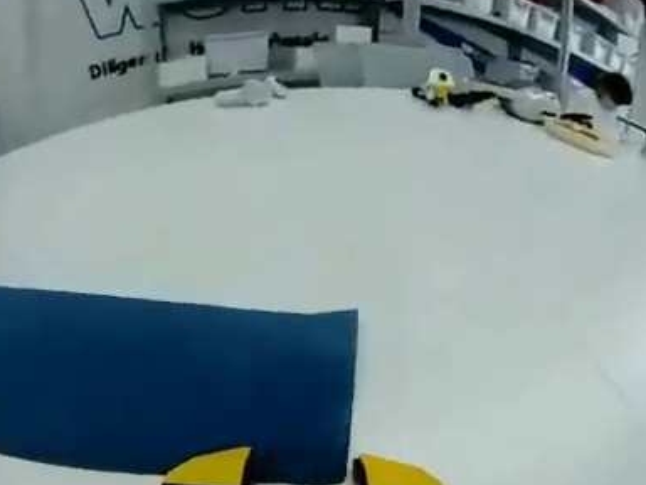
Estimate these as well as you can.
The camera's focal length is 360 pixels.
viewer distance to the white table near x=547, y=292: 21.2 cm
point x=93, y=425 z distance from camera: 11.9 cm
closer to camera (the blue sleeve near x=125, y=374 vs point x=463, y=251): the blue sleeve near x=125, y=374
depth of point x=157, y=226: 27.6 cm
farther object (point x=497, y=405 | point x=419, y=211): point x=419, y=211
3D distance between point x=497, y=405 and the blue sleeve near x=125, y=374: 18.0 cm
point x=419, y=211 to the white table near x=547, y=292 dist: 12.9 cm
